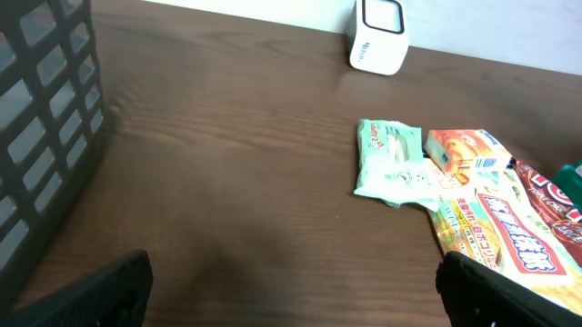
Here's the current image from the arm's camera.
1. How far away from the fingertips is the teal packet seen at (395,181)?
I estimate 22.3 centimetres.
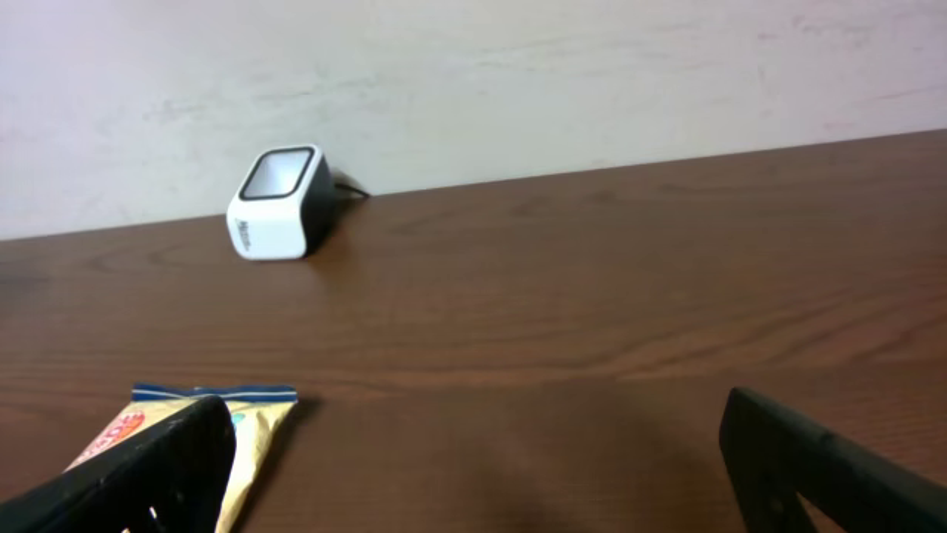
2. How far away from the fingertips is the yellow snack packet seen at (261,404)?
I estimate 25.1 centimetres.
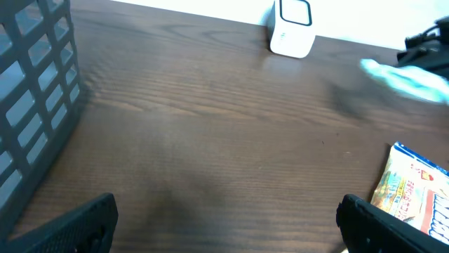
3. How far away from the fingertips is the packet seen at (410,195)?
I estimate 28.1 centimetres.
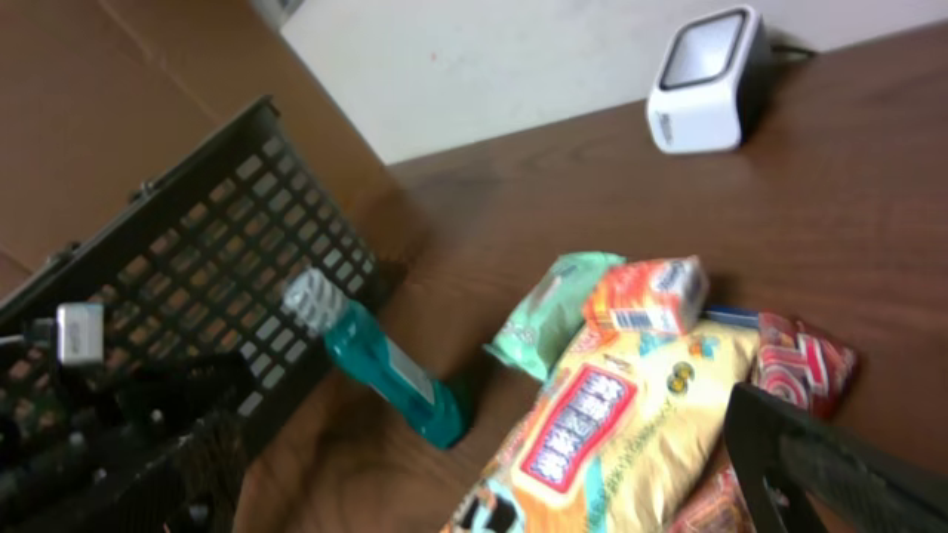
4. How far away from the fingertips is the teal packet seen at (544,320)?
I estimate 27.7 centimetres.
